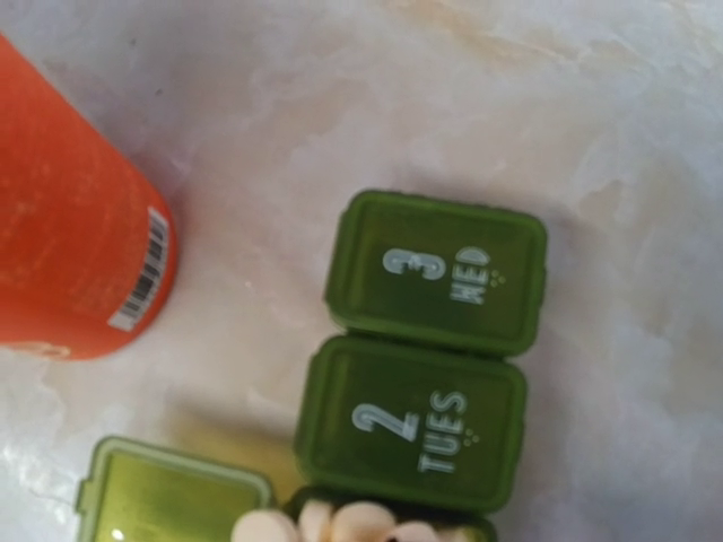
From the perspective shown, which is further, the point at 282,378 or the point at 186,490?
the point at 282,378

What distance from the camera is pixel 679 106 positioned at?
0.463ft

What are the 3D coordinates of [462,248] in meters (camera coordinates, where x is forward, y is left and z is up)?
(0.109, -0.020, 0.004)

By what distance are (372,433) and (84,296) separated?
0.061 meters

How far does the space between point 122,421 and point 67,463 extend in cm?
1.9

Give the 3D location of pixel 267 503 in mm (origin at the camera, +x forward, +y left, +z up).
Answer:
(106, 17, -45)

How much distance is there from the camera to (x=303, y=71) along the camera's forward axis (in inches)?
6.00

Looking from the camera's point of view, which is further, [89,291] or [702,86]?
[702,86]

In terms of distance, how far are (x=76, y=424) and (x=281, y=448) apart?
5.3 cm

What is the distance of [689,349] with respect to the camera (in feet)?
0.412

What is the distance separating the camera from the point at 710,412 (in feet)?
0.398

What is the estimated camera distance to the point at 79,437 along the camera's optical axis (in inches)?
5.21

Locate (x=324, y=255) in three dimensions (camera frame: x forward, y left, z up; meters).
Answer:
(0.139, 0.007, 0.004)

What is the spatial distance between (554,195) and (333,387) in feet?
0.242

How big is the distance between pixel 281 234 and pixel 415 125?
0.044m

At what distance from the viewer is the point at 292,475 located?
4.96 inches

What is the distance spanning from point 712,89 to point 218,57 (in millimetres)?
140

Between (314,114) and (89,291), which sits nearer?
(89,291)

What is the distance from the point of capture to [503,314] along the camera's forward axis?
0.346 ft

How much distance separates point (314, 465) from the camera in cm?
10.3

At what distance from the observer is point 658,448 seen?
0.121 m
